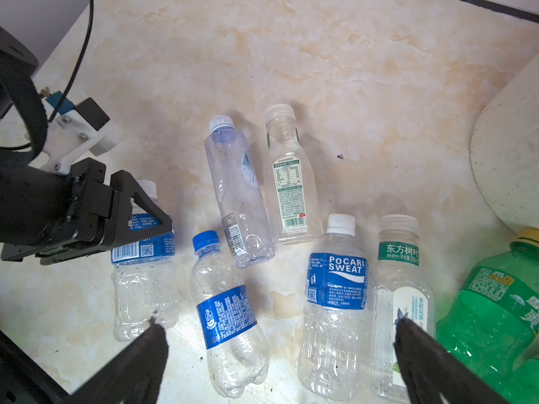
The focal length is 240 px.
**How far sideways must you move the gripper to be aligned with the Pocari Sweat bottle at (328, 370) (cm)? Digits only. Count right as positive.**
4.5

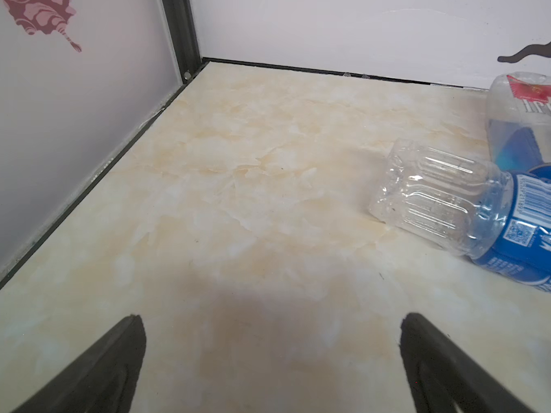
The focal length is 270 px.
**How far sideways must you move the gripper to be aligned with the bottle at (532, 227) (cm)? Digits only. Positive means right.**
15.3

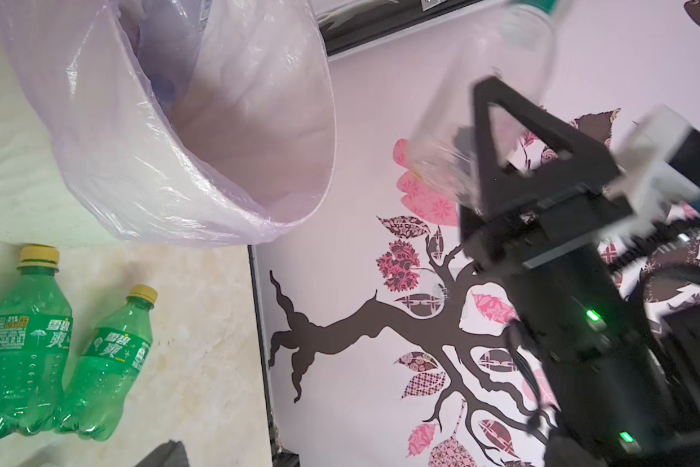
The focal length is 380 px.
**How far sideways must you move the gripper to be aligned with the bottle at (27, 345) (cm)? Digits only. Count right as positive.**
-29.5

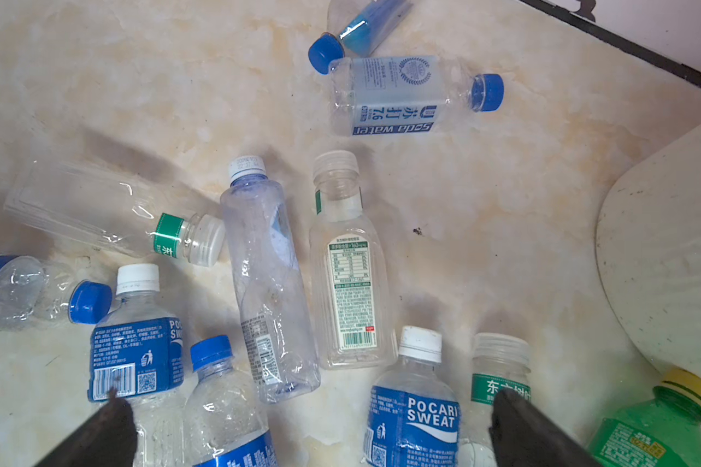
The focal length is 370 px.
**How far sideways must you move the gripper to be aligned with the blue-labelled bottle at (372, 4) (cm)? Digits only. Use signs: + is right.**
6.3

